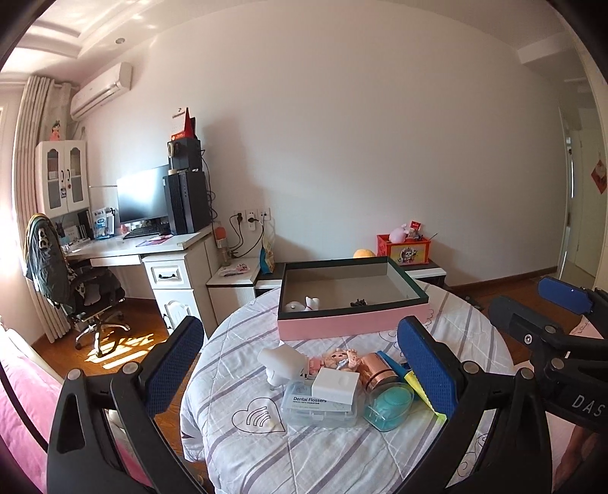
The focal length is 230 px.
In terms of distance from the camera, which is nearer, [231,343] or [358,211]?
[231,343]

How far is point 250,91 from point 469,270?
2.25 meters

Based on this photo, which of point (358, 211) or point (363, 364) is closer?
point (363, 364)

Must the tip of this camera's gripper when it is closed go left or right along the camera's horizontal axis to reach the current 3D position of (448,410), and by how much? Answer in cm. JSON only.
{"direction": "right", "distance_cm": 5.1}

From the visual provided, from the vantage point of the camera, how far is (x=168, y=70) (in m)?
1.25

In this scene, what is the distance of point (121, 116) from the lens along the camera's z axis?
135.8 centimetres

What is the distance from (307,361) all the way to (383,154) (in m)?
1.50

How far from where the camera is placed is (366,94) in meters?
1.31

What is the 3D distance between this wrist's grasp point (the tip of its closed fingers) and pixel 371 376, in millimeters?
203

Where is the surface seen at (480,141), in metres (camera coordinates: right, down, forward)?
(1.491, -0.893, 1.328)

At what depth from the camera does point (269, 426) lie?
0.22 meters

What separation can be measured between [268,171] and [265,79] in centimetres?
68.6

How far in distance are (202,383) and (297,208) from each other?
1359mm

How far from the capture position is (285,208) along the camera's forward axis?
1.56m

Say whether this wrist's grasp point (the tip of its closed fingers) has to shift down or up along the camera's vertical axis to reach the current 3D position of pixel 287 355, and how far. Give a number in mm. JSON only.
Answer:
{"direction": "down", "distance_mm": 101}

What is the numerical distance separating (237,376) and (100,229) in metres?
2.19

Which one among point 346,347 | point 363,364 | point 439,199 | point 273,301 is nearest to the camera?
point 363,364

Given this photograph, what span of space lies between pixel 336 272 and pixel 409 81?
163.1 cm

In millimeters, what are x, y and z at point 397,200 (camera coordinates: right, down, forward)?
(695, -347, 1512)

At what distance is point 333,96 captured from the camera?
1.33 m

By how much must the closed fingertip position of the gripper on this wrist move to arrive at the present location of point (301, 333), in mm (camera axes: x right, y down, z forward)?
(6, 111, 262)

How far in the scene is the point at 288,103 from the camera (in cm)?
135.8

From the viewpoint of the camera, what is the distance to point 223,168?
1.49 m

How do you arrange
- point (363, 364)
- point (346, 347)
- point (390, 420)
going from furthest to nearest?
point (346, 347)
point (363, 364)
point (390, 420)

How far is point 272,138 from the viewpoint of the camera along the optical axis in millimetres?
1430

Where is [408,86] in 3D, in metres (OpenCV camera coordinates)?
(0.806, -1.197, 1.267)

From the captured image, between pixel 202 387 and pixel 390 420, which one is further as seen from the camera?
pixel 202 387
